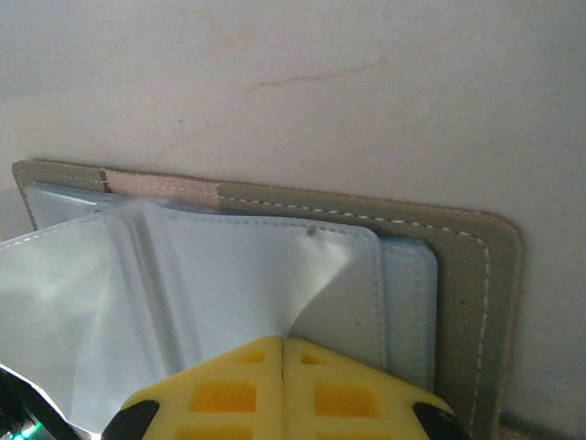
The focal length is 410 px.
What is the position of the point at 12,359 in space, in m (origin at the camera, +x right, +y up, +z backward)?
(-0.078, -0.039, -0.109)

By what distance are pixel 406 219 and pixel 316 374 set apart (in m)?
0.032

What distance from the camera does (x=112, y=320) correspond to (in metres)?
0.123

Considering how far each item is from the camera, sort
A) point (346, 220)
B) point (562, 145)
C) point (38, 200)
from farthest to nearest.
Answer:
1. point (38, 200)
2. point (346, 220)
3. point (562, 145)

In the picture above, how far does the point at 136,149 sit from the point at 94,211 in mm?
27

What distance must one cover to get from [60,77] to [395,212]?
101 mm

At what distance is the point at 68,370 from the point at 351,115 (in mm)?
117

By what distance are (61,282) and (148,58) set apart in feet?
0.221

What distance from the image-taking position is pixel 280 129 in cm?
7.6

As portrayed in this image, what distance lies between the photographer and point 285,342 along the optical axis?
0.086 m

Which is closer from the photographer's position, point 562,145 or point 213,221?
point 562,145

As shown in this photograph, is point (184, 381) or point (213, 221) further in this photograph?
point (213, 221)

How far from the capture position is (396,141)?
6.5 centimetres

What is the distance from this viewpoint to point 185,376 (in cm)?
7.1

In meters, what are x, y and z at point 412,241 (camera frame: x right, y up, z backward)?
(0.020, -0.003, -0.068)

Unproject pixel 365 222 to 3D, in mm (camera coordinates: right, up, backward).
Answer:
(13, 0, -73)

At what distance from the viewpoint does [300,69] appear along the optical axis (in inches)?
2.72

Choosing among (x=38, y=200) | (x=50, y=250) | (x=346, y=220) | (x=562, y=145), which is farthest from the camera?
(x=38, y=200)

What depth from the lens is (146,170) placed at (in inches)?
4.13

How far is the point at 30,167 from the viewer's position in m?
0.140

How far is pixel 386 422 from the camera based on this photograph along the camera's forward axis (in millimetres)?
60

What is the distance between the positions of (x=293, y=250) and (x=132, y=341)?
7.5cm

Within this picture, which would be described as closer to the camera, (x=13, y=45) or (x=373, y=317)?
(x=373, y=317)
